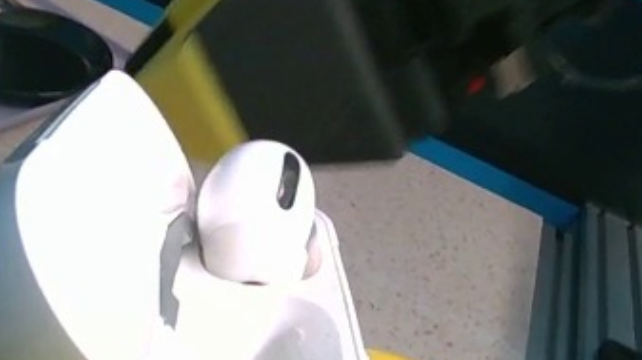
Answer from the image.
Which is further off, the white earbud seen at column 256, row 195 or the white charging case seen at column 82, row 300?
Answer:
The white earbud lies farther out.
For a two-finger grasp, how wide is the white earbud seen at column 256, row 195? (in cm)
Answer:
roughly 1.4 cm
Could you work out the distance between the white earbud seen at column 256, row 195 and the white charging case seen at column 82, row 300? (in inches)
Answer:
Close to 1.2 in.
